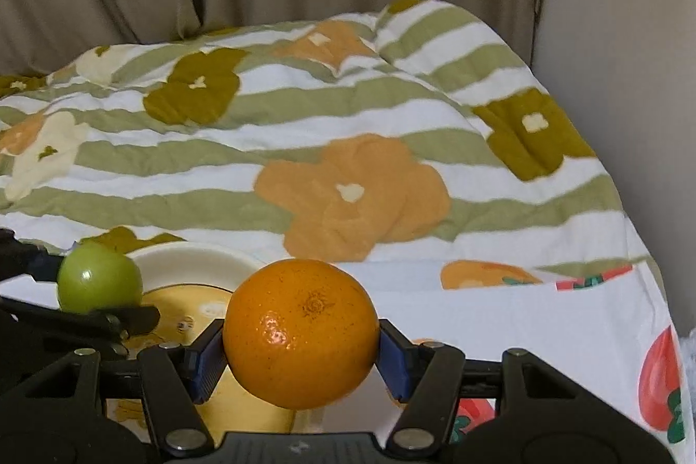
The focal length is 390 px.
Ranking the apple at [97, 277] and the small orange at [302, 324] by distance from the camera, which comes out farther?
The apple
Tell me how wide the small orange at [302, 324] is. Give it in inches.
2.0 in
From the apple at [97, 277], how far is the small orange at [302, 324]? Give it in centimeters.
13.7 cm
